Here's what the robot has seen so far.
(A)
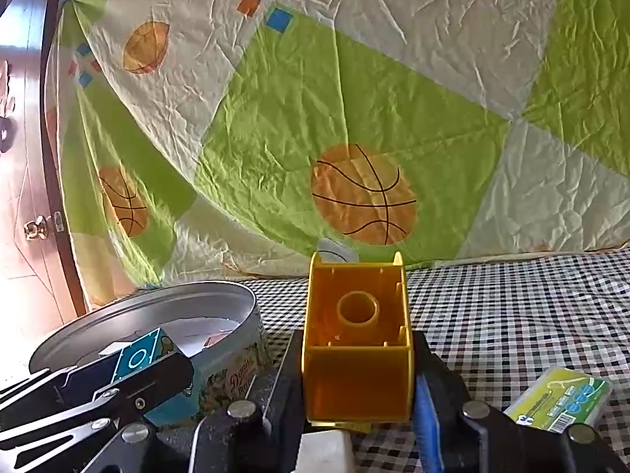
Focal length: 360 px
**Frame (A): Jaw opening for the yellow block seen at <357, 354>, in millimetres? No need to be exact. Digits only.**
31

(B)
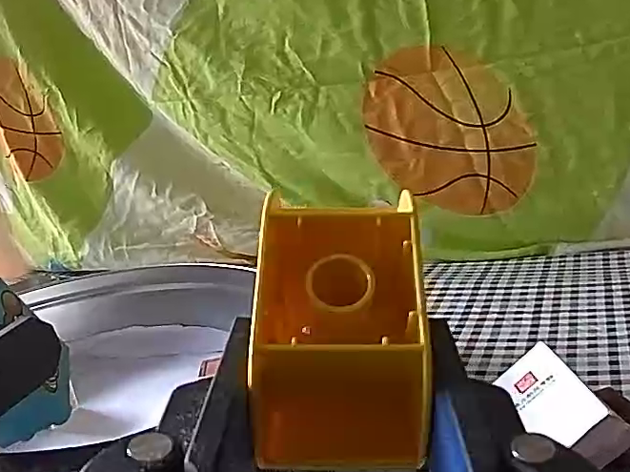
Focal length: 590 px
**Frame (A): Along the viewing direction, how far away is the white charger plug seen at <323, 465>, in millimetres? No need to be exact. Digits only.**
171

